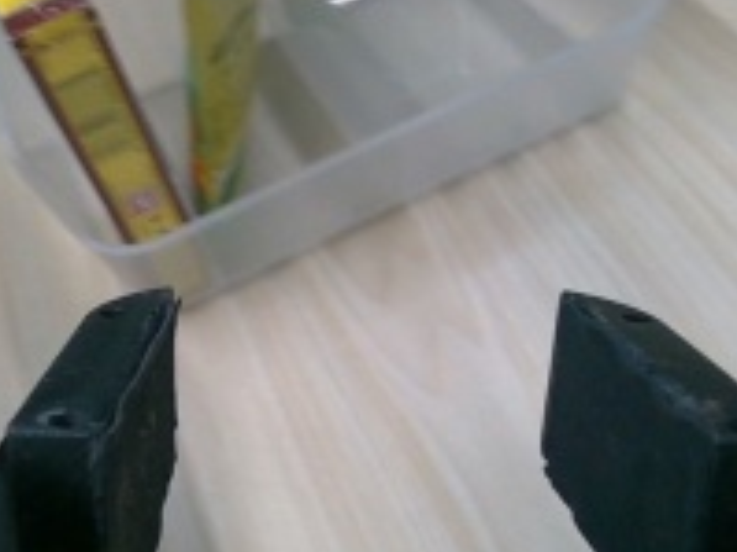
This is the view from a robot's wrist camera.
Point [138, 209] and point [153, 331]: which one is nearer to the camera?
[A] point [153, 331]
[B] point [138, 209]
A
Checking: how far is point [301, 520] from my camera right now?
[A] 249 mm
[B] 450 mm
A
How far is point [68, 276] from where the picture was taken?
[A] 313 mm
[B] 67 mm
[C] 144 mm
A
How far is point [727, 546] from me, looking through this camera?
[A] 143 mm
[B] 77 mm
B
